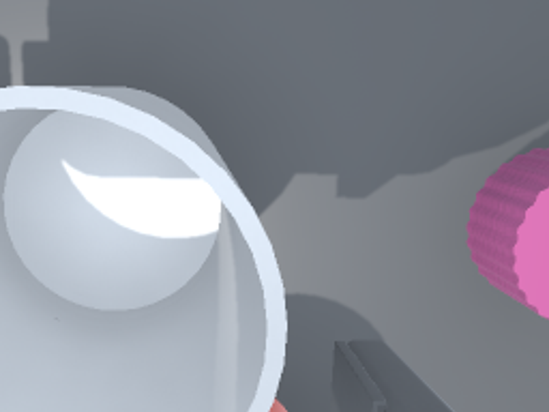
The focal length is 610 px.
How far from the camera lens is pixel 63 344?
0.518ft

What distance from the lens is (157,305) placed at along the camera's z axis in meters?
0.19

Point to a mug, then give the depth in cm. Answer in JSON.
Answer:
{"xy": [43, 314], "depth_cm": 16.8}

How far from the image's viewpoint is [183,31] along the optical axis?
181 millimetres

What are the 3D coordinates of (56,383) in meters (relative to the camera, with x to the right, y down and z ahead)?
(-0.052, 0.043, 0.138)

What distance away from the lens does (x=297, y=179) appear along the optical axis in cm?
19.6

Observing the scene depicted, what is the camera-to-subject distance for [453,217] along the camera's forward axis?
0.21 metres

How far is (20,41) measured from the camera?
6.85 inches

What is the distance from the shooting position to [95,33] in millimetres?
177

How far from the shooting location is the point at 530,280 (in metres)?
0.18
